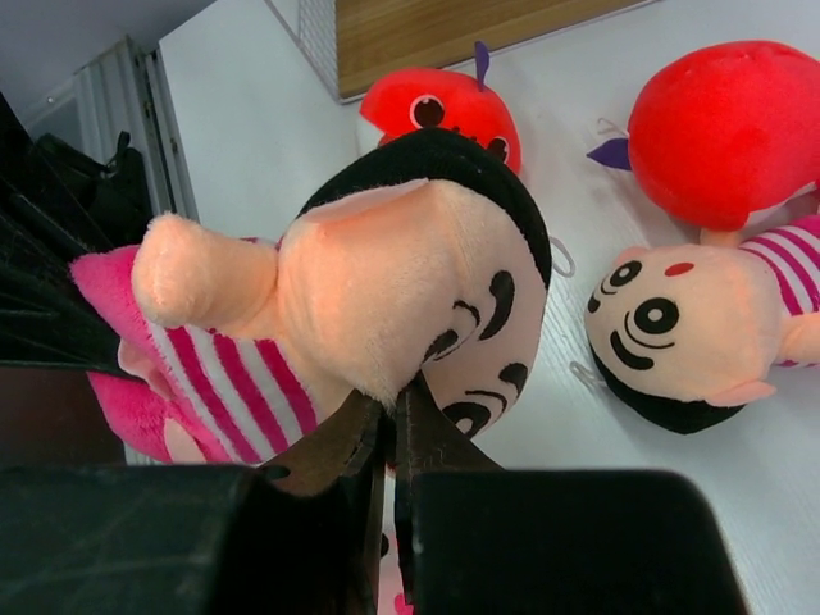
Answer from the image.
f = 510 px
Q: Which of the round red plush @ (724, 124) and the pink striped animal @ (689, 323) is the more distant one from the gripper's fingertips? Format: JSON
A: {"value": "round red plush"}
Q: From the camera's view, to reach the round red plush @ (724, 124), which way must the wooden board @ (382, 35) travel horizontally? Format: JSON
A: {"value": "right"}
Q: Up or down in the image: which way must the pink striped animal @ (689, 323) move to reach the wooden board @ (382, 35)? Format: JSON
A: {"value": "up"}
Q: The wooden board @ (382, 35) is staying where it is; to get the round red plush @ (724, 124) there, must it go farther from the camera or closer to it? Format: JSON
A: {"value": "farther"}
